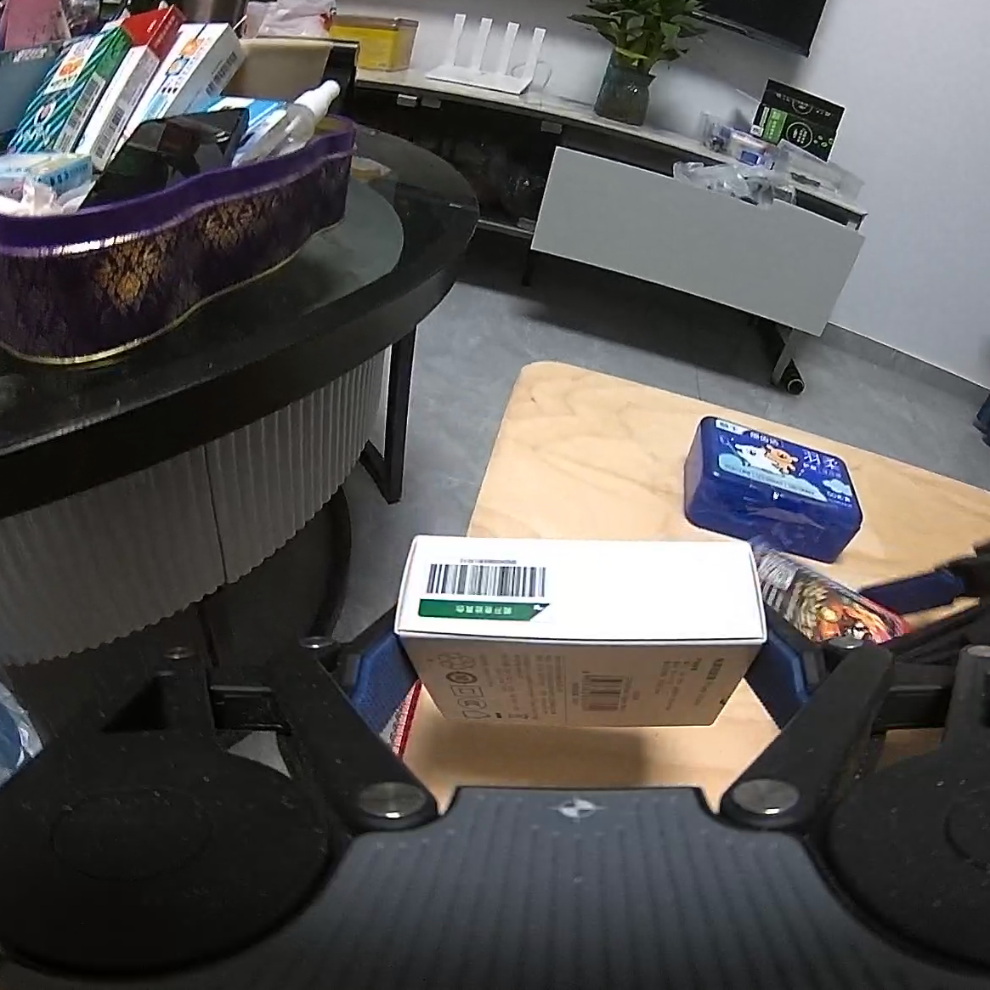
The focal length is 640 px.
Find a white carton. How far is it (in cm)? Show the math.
Location: (585, 608)
Edges: (394, 629), (764, 637)
Apparent size = √((764 - 394)² + (637 - 629)²) = 370 px
True size ≈ 7.3 cm
Depth = focal length · true size / apparent size = 640 · 7.3 / 370 = 12.6 cm
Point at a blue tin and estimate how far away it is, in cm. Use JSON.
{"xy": [771, 483], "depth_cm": 29.6}
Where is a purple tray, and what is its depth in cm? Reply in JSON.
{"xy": [133, 260], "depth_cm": 18.1}
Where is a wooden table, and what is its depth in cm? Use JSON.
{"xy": [585, 429], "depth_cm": 35.1}
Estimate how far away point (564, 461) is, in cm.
32.4
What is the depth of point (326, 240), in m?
0.32
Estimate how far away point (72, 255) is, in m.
0.16
